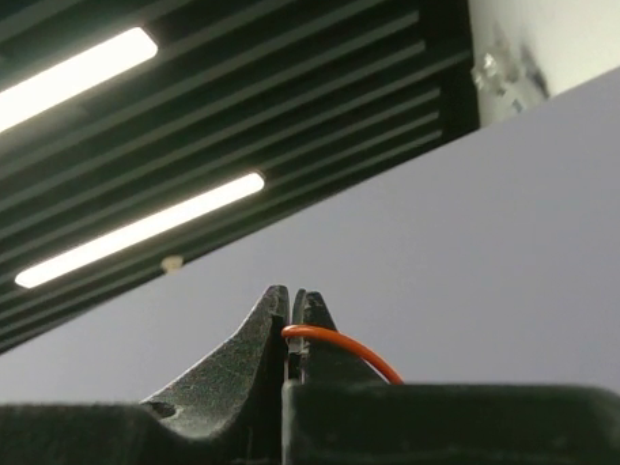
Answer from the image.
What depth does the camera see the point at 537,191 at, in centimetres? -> It's 73.7 cm away.
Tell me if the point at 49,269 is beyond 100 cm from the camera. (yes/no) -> yes
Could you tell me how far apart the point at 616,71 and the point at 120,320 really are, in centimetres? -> That's roughly 78.7 cm.
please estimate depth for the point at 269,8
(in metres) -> Roughly 1.583 m from the viewpoint.
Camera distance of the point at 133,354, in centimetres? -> I'd say 89.4 cm.
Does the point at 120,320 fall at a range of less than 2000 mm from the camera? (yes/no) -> yes
